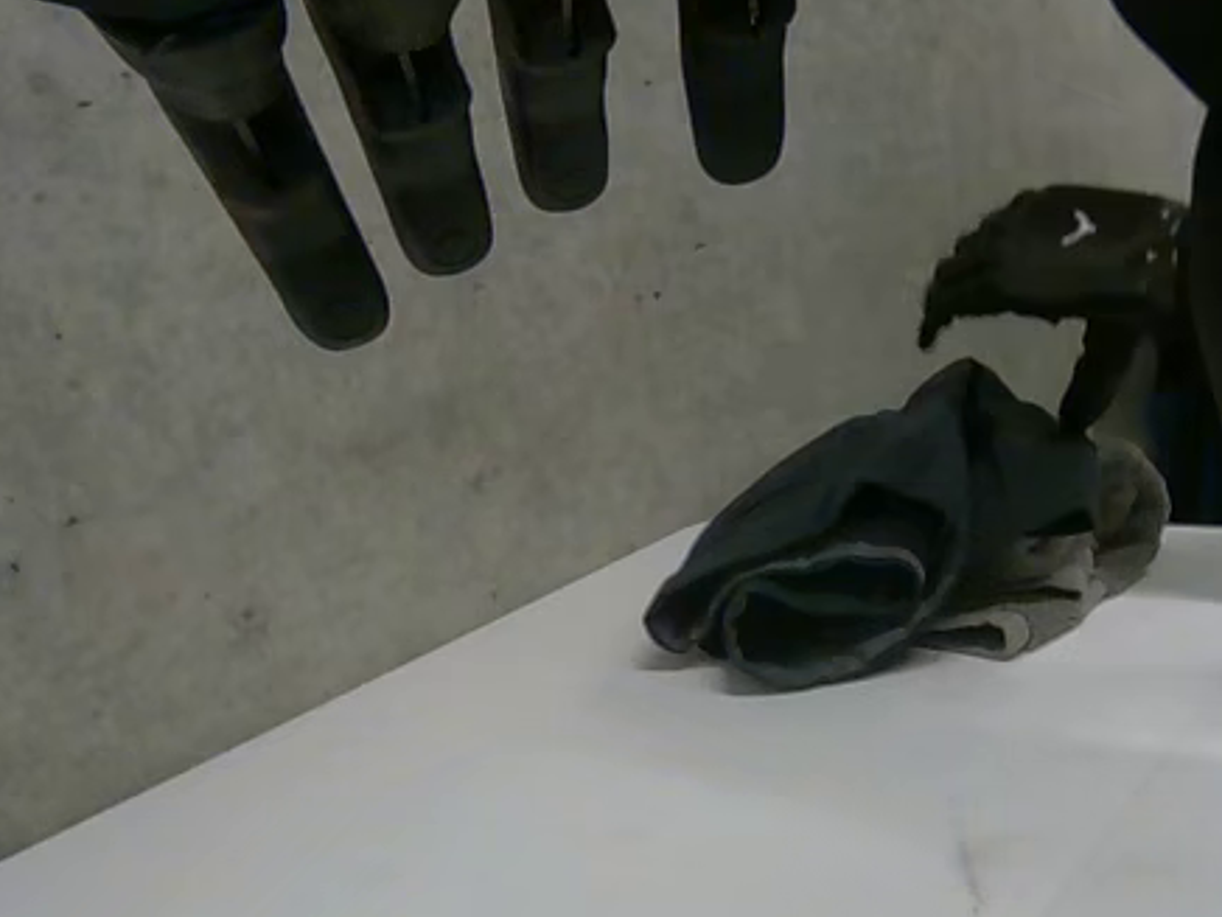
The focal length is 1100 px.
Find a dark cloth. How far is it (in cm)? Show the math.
Pixel: (825, 570)
Endpoints: (703, 649), (1054, 418)
Size in pixels = √((1054 - 703)² + (649 - 418)²) = 420 px
True size ≈ 24.6 cm
Depth = focal length × true size / size in pixels = 1100 × 24.6 / 420 = 64.4 cm
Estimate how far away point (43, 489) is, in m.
0.621
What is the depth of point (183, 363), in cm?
67.4
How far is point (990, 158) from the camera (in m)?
1.414
